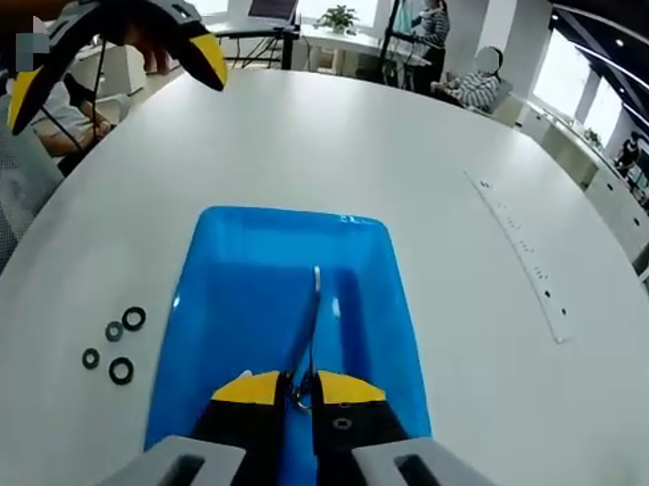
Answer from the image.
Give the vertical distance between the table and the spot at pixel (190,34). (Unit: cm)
Its height is 15.5 centimetres.
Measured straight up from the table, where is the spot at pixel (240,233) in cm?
Its height is 3.7 centimetres.
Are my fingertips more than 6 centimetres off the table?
no
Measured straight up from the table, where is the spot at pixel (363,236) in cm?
Its height is 4.1 centimetres.
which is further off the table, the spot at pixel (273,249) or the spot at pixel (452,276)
The spot at pixel (273,249) is higher.
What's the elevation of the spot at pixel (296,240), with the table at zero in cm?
It's 3.3 centimetres up.
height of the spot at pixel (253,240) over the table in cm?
It's 3.1 centimetres up.
